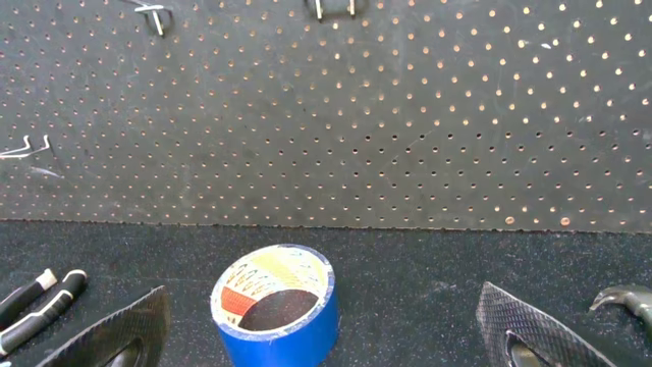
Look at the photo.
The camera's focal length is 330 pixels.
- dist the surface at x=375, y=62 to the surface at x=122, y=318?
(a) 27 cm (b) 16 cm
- a
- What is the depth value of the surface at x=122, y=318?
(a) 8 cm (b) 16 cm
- a
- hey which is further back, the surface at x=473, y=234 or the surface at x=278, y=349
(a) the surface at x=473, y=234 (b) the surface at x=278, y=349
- a
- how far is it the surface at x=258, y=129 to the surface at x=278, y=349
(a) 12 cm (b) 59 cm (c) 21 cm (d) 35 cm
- c
